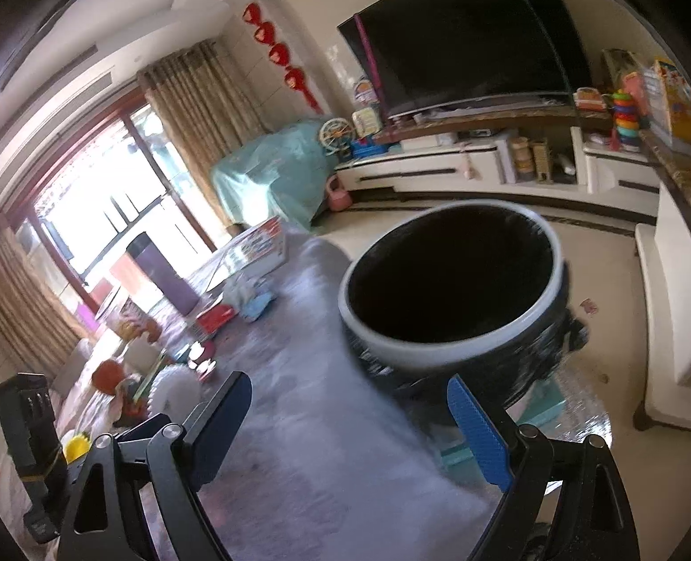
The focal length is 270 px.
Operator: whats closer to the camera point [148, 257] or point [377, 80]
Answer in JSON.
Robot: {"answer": "point [148, 257]"}
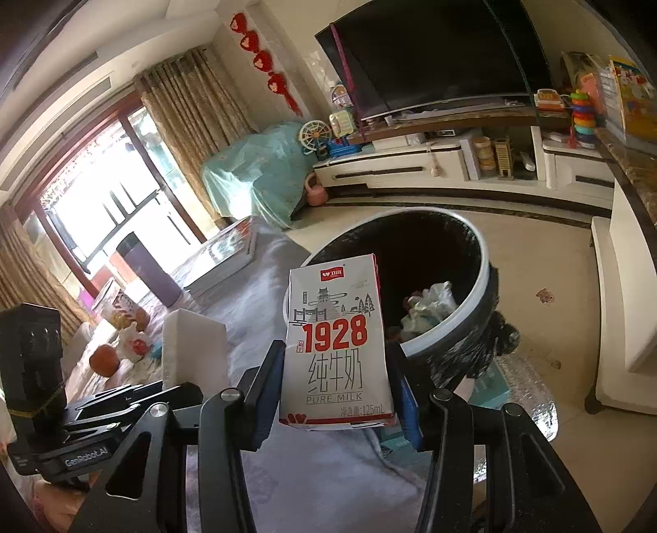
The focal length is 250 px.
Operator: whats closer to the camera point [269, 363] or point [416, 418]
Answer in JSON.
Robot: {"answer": "point [416, 418]"}
